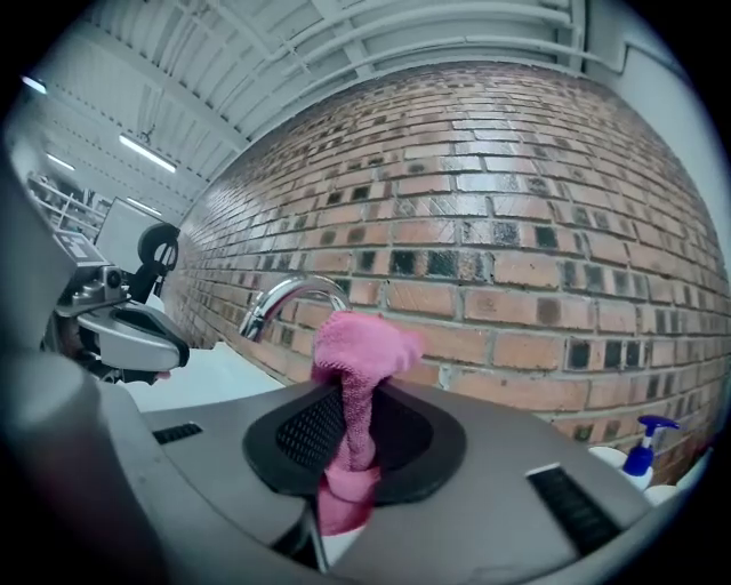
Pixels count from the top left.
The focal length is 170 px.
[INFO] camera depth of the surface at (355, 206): 381 mm.
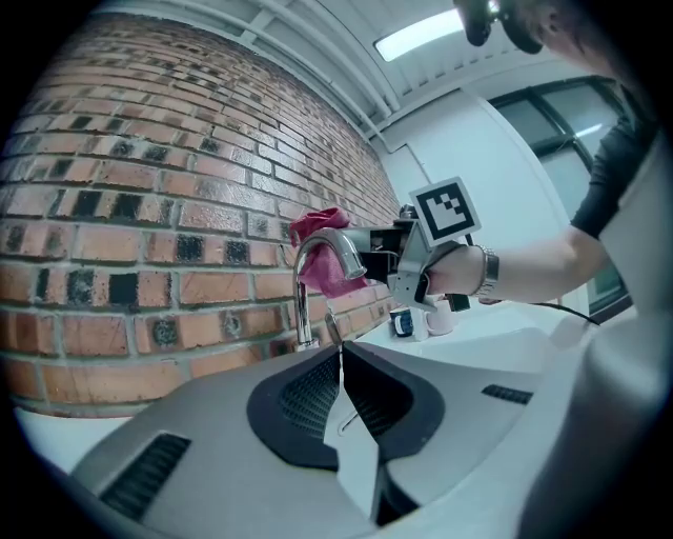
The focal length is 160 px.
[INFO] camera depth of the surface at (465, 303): 646 mm.
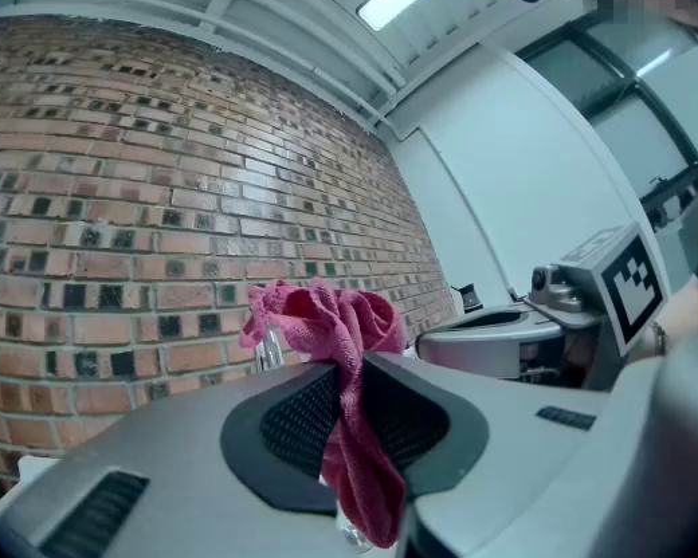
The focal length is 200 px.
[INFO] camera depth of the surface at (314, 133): 874 mm.
